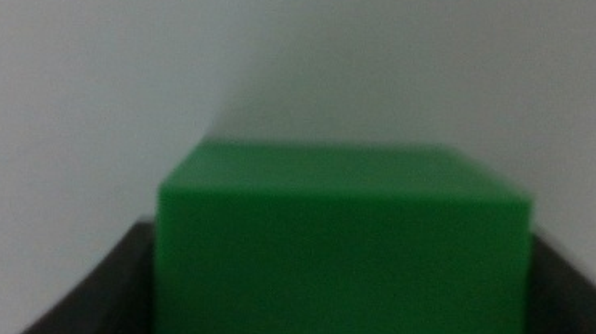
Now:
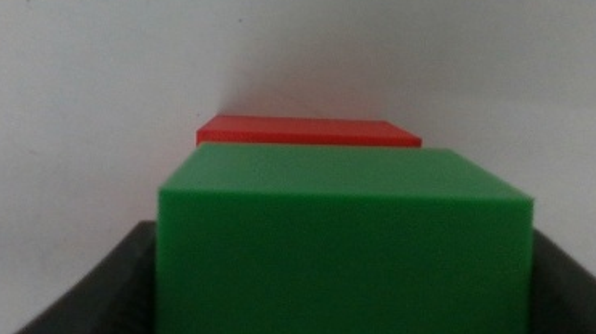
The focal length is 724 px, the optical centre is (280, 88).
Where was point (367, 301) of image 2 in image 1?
moved
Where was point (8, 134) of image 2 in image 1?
out of view
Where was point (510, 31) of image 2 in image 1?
out of view
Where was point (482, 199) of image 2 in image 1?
on the gripper
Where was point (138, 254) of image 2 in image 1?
on the gripper
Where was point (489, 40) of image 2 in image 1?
out of view
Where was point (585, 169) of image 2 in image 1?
out of view
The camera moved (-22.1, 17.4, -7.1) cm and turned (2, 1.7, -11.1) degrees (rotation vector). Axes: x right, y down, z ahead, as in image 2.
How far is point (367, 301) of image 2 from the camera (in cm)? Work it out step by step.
In image 1: it moved, so can't triangulate
Depth by eye ≈ 9.8 cm
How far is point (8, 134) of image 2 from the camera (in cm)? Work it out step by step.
In image 1: out of view, so can't triangulate
Depth by eye ≈ 19.9 cm
